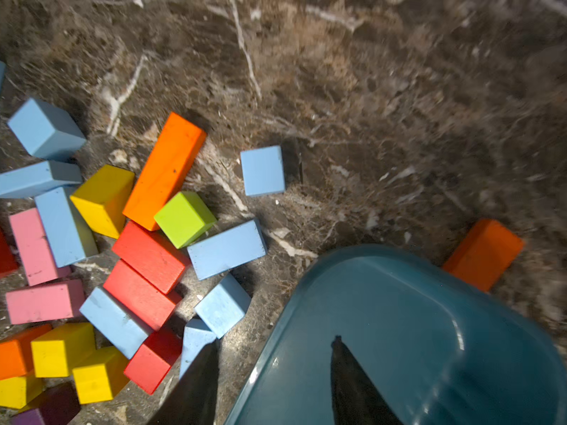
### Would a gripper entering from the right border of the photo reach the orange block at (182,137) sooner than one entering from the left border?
no

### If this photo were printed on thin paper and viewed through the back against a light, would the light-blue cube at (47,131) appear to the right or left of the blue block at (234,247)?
right

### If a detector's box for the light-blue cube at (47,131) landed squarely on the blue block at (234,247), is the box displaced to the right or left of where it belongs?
right

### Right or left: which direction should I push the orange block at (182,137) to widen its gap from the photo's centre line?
left

